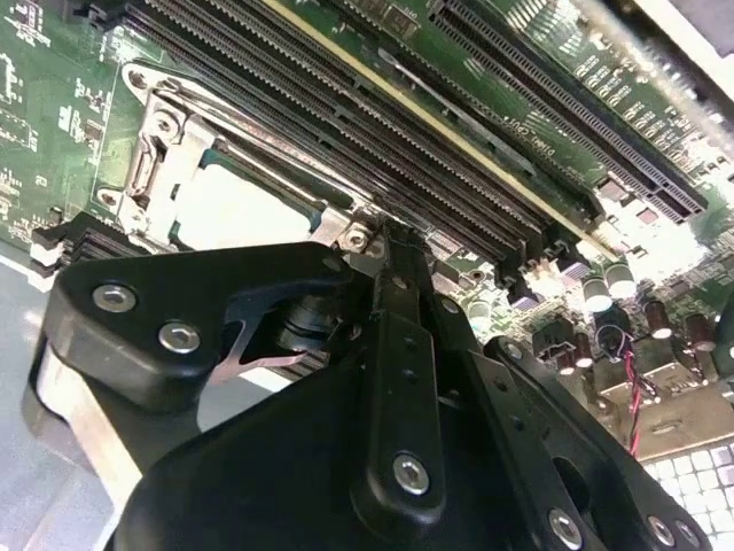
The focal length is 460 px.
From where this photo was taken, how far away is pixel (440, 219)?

The camera is 0.147 m from pixel (440, 219).

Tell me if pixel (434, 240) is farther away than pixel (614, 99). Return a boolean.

True

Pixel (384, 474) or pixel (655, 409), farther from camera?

Pixel (655, 409) is deeper.

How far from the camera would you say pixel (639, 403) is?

Roughly 0.173 m.

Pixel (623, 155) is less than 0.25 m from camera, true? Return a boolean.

True

